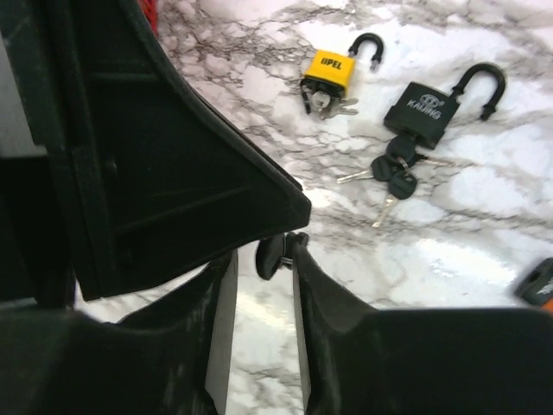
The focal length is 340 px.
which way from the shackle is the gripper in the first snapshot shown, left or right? Left.
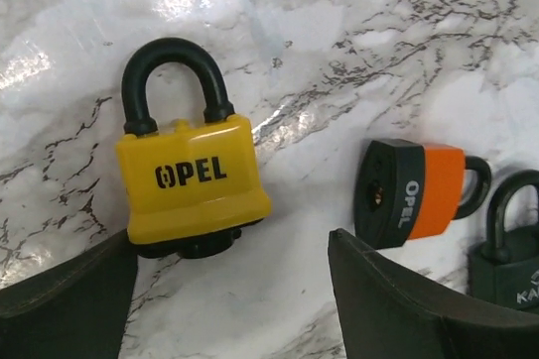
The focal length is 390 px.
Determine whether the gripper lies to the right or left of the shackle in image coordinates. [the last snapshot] Right.
